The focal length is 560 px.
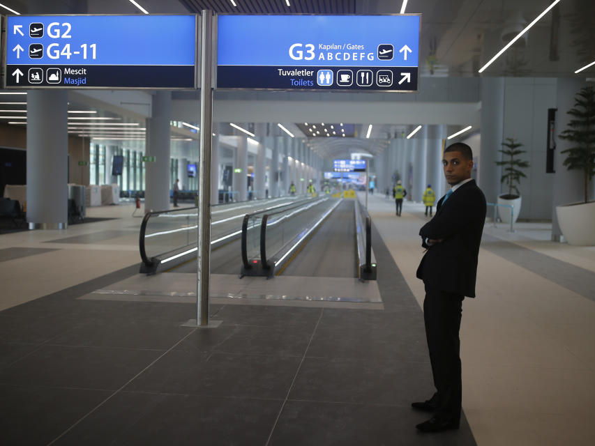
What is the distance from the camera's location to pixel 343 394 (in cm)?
400

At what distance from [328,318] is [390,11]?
20.1 feet

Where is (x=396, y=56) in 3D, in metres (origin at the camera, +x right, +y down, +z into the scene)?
(1.14, -1.93, 6.52)

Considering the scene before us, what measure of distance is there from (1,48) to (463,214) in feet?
18.8

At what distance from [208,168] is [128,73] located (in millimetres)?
1419

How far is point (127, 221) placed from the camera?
21.1m

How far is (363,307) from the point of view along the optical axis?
6.98 m

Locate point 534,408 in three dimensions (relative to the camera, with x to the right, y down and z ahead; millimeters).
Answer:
(1603, 1257, 3834)

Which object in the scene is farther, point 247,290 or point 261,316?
point 247,290

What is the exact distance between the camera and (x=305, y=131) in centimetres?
2927

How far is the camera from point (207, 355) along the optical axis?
489cm

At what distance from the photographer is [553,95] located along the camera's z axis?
24.2 meters

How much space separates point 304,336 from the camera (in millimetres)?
5552

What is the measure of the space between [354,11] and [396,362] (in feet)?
25.8

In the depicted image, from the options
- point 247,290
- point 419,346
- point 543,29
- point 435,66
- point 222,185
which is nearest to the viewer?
point 419,346

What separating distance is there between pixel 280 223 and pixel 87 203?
23.5 m

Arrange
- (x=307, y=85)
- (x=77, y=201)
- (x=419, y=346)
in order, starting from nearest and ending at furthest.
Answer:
(x=419, y=346)
(x=307, y=85)
(x=77, y=201)

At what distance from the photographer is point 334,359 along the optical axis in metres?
4.85

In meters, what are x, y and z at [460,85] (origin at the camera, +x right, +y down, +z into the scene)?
(7.21, -6.11, 25.11)

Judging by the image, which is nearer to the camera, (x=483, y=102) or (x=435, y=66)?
(x=435, y=66)

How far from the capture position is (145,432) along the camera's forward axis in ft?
10.9

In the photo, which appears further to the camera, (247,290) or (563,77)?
(563,77)

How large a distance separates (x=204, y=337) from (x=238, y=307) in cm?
141
